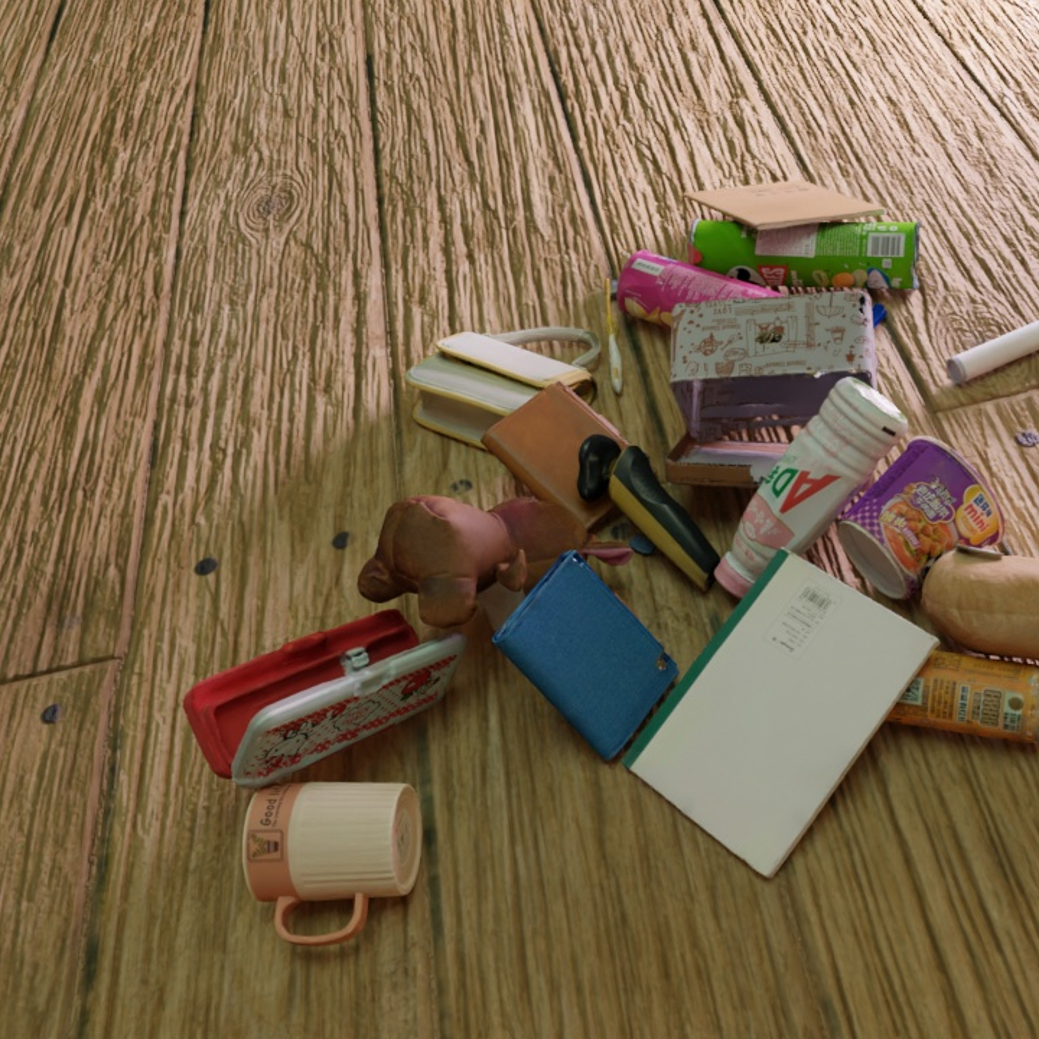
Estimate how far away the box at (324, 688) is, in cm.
98.6
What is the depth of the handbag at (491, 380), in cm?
131.5
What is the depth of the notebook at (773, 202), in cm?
141.6
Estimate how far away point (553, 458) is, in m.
1.19
